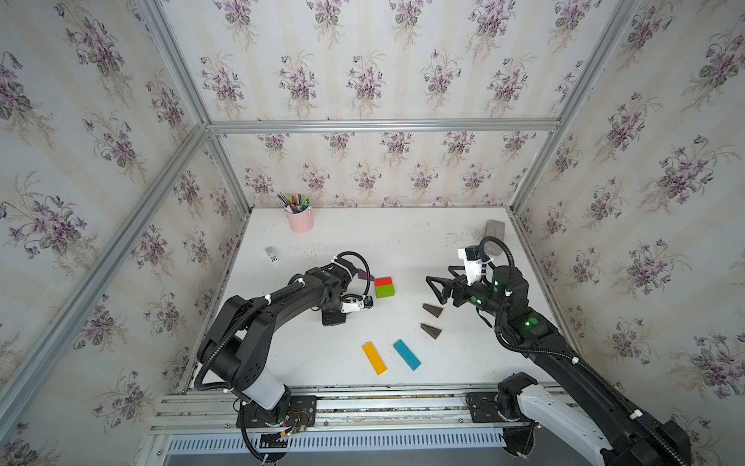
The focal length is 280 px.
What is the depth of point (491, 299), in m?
0.638
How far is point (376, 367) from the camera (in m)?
0.817
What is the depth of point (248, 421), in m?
0.723
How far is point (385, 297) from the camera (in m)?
0.959
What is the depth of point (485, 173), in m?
1.158
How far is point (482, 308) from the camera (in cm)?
66.0
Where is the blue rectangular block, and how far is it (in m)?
(409, 359), 0.827 m
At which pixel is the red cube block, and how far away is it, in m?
(380, 282), 0.971 m
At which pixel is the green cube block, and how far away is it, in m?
(382, 291), 0.954 m
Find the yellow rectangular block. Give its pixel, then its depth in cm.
(373, 355), 83.7 cm
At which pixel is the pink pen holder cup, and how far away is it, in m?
(300, 222), 1.099 m
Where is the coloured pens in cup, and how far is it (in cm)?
(296, 204), 107.2 cm
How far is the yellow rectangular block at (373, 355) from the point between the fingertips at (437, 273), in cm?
31.6
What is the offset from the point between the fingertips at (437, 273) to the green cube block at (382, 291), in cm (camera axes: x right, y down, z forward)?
-14.2, 8.8, 19.1
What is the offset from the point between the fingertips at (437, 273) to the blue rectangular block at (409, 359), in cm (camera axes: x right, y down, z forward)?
-6.6, 26.1, 6.3
